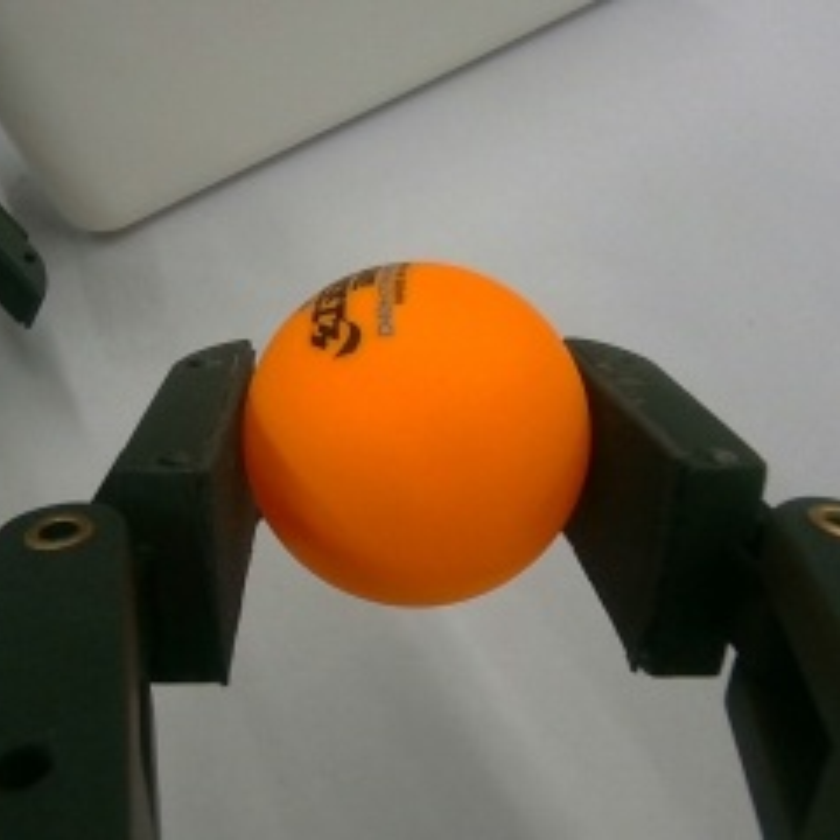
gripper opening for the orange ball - 4 cm
